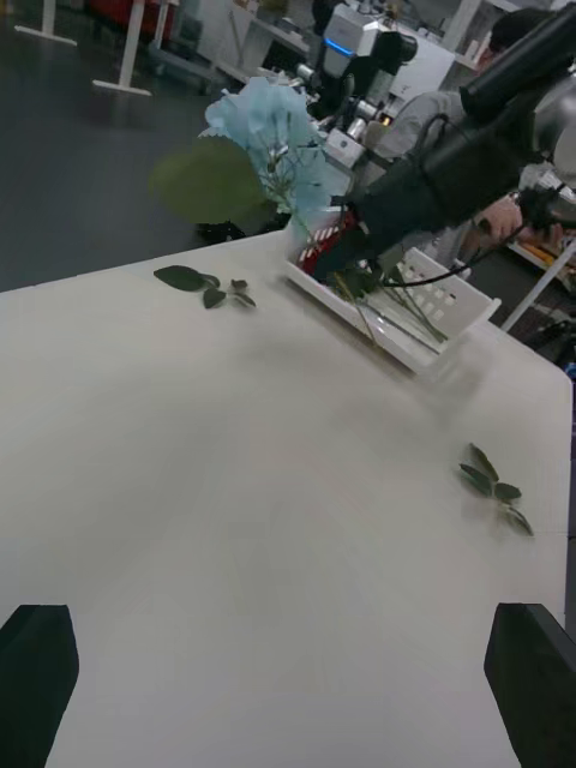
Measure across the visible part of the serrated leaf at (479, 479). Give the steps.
Physical span ≈ 5.2 cm
Opposite edges: (462, 464), (491, 491)
Span in the image = √((491 − 462)² + (491 − 464)²) = 40 px
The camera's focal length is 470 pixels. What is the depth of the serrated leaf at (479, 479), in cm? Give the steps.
Distance = focal length × physical span ÷ span in the image = 470 × 5.2 ÷ 40 = 61.1 cm
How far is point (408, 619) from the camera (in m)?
0.438
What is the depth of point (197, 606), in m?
0.370
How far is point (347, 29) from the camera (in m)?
2.005
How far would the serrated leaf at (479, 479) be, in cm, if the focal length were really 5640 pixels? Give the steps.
Distance = focal length × physical span ÷ span in the image = 5640 × 5.2 ÷ 40 = 733.2 cm
